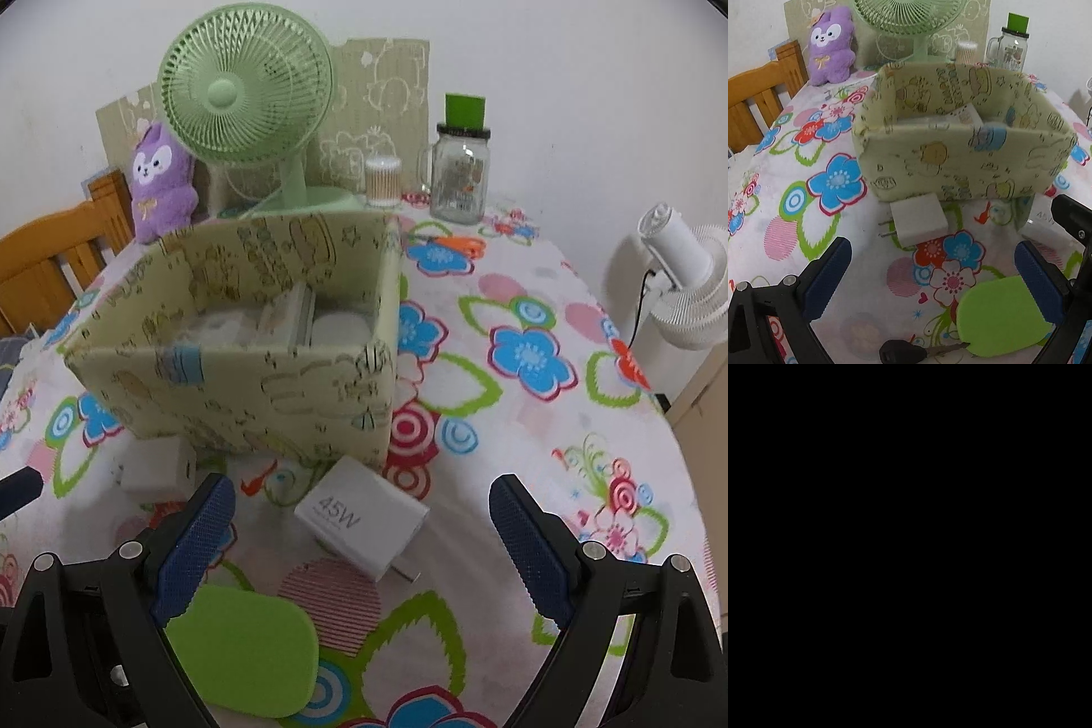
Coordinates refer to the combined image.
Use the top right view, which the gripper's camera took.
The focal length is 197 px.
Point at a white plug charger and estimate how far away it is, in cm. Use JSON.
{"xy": [918, 220], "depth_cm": 17.0}
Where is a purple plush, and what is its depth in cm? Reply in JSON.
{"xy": [830, 45], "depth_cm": 34.4}
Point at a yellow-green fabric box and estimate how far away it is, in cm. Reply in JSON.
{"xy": [961, 163], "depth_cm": 15.6}
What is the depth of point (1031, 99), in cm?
20.6
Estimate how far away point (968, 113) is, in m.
0.251
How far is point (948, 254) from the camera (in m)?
0.176
